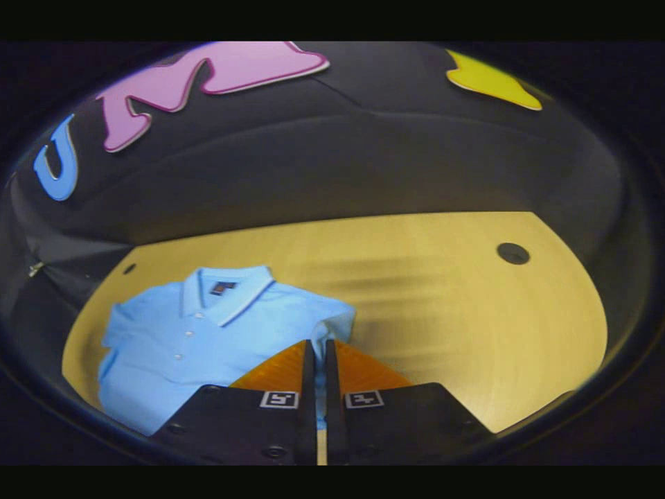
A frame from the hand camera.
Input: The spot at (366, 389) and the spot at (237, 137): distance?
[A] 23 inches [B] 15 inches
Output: B
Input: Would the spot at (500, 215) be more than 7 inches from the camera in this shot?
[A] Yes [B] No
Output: A
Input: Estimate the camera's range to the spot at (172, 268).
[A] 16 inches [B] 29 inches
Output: A
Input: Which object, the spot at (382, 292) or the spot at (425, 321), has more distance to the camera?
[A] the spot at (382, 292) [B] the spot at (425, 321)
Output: A
